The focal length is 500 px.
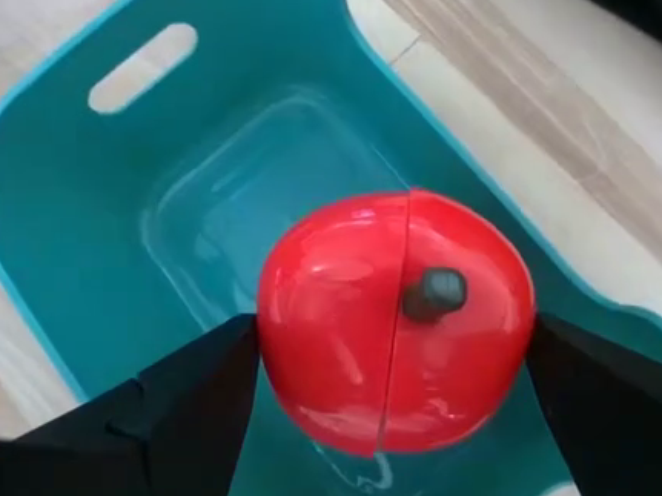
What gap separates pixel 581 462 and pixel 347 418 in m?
0.042

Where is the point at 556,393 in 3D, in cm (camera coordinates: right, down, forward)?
(4.3, 2.8, 9.2)

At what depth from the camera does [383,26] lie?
172 millimetres

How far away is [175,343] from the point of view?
0.154 m

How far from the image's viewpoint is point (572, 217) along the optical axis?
15.4 centimetres

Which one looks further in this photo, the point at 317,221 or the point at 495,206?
the point at 495,206

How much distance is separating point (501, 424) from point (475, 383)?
0.229 ft

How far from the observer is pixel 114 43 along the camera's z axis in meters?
0.131

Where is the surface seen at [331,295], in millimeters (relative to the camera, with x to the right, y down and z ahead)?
(0, 9, 90)

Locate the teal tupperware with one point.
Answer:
(57, 201)

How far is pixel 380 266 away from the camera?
0.296 feet

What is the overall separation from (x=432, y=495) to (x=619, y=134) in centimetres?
12.8

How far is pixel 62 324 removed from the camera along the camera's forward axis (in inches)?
4.71

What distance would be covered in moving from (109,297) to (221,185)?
5.1cm

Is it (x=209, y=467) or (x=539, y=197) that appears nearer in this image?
(x=209, y=467)

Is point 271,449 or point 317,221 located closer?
point 317,221

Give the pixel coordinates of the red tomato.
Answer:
(395, 341)

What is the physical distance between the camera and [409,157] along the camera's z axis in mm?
151

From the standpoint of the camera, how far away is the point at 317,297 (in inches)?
3.57
